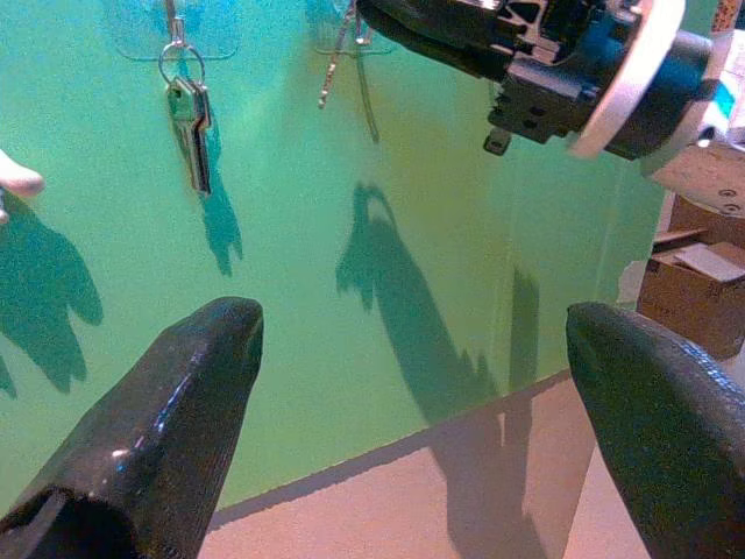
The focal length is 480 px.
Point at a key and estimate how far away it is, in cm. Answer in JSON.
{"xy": [187, 96], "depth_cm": 19.9}
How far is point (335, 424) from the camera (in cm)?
34.3
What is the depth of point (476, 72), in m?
0.20
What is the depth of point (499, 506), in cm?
52.0
